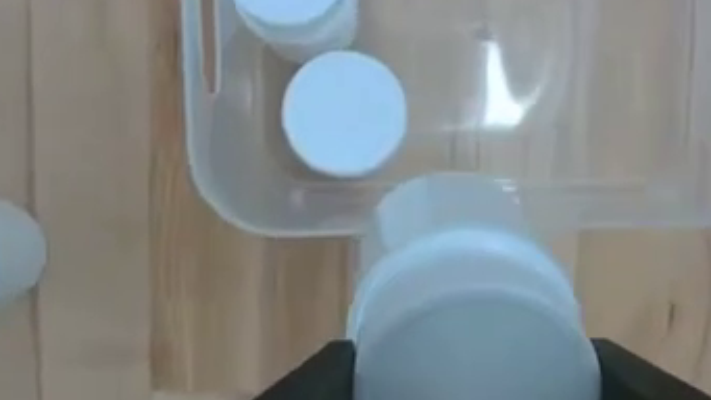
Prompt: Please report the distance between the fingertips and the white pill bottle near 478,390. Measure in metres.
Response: 0.015

